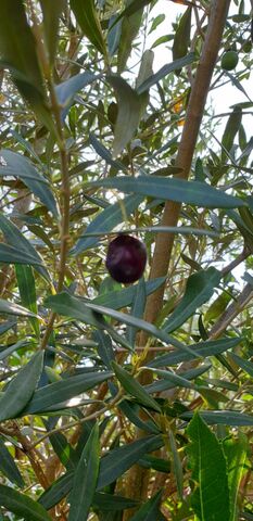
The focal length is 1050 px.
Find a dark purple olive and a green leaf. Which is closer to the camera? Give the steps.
Dark purple olive: at (126, 258), depth ~ 47.6 cm
Green leaf: at (173, 190), depth ~ 38.5 cm
Compare the depths: 38.5 < 47.6
Closer to the camera: green leaf
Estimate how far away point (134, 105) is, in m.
0.407
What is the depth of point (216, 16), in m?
0.600
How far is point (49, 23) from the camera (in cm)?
33.8
